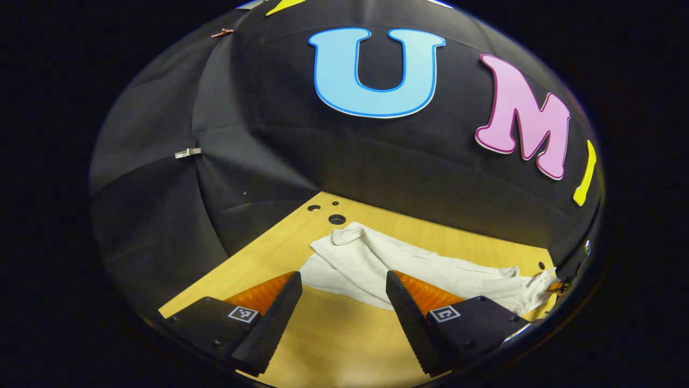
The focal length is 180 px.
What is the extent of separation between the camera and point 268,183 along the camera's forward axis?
0.612 meters

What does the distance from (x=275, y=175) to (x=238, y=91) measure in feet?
1.306

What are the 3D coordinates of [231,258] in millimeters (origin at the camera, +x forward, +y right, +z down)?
(323, -268, 165)

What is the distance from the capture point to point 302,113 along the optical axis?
0.415 meters

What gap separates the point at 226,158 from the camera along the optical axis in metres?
0.515

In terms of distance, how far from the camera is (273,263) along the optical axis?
339 millimetres

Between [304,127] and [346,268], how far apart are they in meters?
0.430

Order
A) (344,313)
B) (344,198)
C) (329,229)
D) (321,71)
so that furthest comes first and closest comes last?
(344,198) > (329,229) > (321,71) > (344,313)

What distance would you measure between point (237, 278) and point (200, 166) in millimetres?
491

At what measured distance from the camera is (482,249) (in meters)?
0.381

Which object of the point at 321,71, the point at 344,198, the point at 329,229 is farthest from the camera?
the point at 344,198

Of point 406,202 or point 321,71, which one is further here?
point 406,202

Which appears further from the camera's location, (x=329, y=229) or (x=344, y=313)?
(x=329, y=229)

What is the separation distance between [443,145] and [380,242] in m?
0.289

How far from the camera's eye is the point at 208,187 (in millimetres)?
514

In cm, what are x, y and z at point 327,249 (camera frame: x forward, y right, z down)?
(39.3, -4.0, 14.1)

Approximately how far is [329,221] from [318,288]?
0.246m

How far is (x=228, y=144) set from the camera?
0.497 m

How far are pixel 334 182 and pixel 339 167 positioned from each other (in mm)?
84

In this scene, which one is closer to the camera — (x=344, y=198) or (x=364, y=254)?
(x=364, y=254)

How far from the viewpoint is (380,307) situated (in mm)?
256

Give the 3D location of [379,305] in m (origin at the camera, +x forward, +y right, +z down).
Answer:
(0.261, 0.067, 0.230)

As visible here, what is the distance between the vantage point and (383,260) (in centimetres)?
34.9
